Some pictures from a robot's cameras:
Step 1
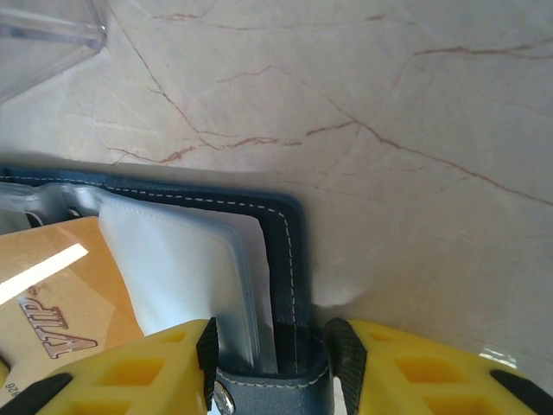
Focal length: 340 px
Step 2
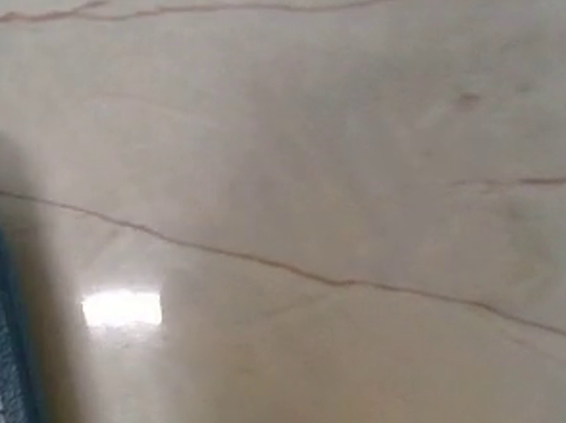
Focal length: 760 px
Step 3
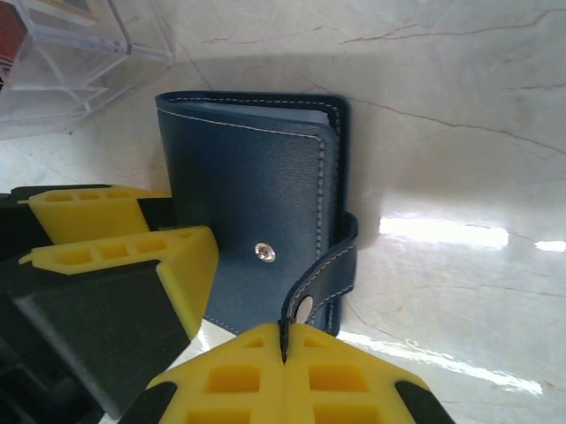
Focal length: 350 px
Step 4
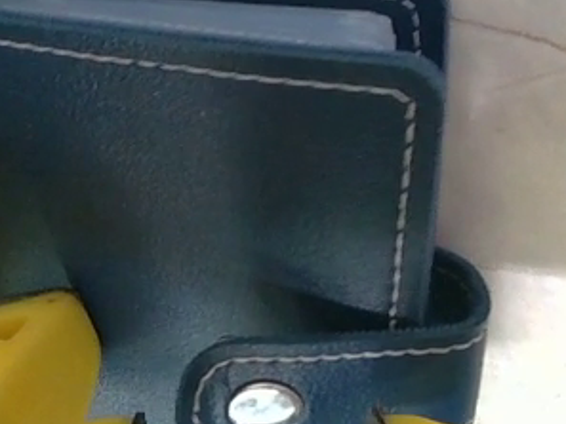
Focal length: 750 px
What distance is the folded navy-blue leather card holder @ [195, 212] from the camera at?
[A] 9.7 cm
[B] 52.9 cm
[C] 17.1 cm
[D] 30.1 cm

A

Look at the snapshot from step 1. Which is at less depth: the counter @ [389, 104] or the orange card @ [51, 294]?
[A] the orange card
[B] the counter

B

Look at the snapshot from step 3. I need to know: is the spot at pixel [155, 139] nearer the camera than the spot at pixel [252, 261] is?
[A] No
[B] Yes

A

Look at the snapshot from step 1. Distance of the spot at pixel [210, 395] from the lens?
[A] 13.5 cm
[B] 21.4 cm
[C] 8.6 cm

C

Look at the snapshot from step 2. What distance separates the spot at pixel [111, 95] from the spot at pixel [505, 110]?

3.4 cm

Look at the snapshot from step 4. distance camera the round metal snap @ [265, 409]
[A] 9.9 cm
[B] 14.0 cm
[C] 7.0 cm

A

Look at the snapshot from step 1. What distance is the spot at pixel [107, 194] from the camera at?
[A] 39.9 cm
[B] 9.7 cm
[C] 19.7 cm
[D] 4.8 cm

B

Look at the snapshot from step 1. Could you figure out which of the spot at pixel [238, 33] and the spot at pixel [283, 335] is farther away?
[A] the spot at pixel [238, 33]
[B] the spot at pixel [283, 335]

B

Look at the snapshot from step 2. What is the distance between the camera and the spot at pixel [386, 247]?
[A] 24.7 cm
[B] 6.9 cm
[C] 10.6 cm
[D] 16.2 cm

B

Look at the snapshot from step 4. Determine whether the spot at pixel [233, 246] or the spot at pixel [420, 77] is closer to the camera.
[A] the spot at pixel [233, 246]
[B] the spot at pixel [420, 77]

B

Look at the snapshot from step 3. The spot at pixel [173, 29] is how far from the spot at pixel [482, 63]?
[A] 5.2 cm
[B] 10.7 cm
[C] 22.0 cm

B

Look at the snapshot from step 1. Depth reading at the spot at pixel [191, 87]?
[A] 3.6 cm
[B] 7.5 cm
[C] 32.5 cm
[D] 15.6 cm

B

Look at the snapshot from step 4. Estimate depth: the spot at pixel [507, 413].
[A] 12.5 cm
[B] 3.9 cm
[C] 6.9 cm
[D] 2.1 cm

A

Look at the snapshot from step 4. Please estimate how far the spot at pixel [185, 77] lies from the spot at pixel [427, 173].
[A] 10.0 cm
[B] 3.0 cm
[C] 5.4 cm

B

